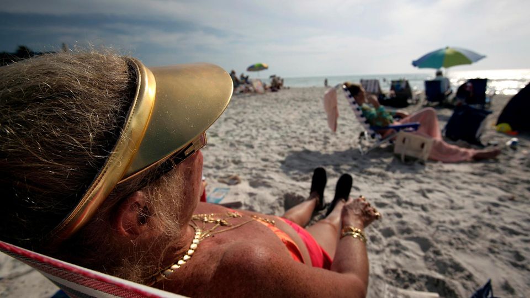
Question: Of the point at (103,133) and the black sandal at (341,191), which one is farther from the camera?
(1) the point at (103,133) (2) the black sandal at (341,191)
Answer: (2)

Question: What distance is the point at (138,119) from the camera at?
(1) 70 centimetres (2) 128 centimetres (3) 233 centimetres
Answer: (1)

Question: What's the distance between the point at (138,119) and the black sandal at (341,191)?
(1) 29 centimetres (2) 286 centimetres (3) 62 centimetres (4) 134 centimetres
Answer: (4)

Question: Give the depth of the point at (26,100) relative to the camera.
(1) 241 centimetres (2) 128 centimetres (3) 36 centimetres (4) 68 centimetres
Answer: (4)

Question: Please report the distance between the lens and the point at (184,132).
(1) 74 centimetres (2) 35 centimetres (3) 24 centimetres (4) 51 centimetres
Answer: (1)

